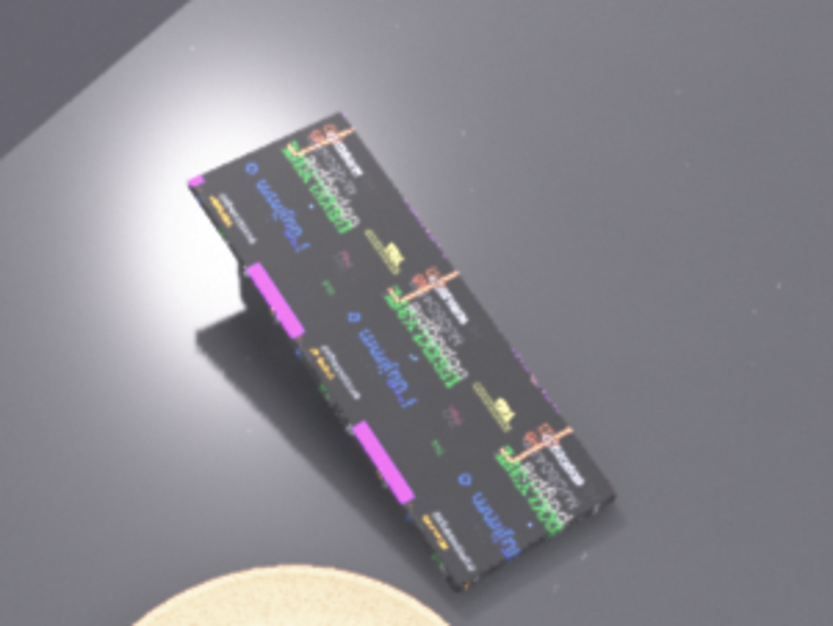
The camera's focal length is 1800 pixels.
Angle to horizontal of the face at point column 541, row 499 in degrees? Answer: 12
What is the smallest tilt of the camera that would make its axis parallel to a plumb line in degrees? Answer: 39
